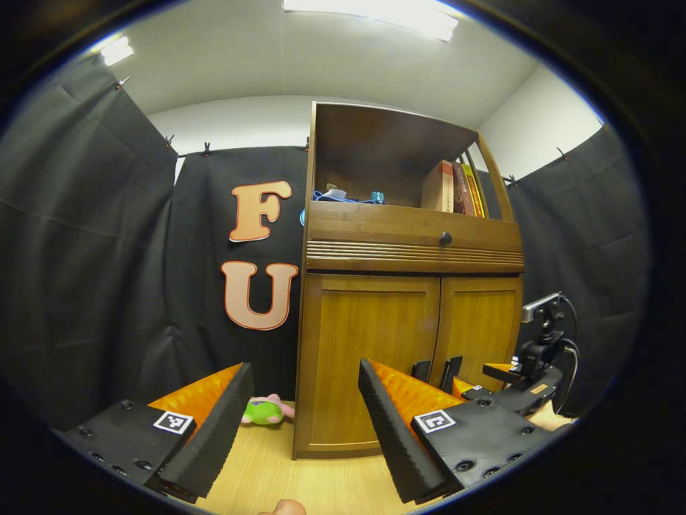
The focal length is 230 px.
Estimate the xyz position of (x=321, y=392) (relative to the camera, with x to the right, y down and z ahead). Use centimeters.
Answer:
(-3.1, 30.6, 38.3)

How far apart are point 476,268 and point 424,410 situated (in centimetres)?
46.2

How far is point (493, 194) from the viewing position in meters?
1.070

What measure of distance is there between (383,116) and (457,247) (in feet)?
1.777

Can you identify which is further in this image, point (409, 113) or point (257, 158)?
point (257, 158)

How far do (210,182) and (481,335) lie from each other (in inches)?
50.08

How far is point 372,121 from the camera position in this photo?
65.4cm

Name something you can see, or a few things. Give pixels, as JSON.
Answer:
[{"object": "pale wood-grain floor", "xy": [270, 480]}]

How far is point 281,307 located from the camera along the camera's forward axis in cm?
84.4

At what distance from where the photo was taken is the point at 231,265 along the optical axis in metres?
0.855

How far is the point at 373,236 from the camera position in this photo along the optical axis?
0.439 m

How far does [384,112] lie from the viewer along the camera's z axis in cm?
60.8

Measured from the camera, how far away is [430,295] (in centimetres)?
44.2

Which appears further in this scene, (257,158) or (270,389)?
(257,158)

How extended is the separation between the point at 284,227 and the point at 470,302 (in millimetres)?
749

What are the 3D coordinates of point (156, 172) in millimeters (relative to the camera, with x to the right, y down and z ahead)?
(-813, -449, 700)

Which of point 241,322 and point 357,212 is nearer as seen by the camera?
point 357,212

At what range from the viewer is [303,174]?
1002 millimetres
